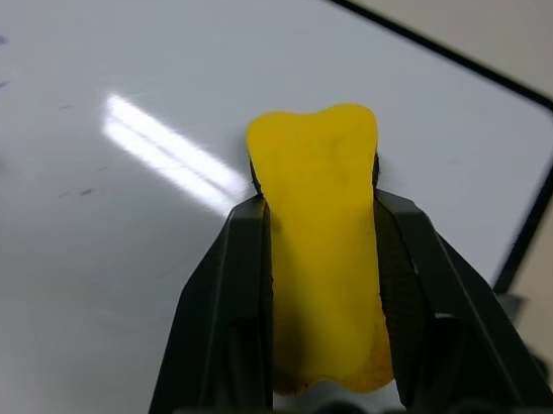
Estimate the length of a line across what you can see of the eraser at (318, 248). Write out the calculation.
Actual span ≈ 6.5 cm
Endpoints: (310, 113), (327, 379)
Apparent span = sqrt((327 - 310)^2 + (379 - 113)^2) = 267 px
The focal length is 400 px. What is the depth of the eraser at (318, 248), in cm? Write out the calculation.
Depth = focal length * actual span / apparent span = 400 * 6.5 / 267 = 9.7 cm
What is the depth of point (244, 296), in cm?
6.5
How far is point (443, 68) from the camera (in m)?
0.136
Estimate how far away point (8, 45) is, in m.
0.136
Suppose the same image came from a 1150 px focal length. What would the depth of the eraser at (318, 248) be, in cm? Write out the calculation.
Depth = focal length * actual span / apparent span = 1150 * 6.5 / 267 = 28.0 cm
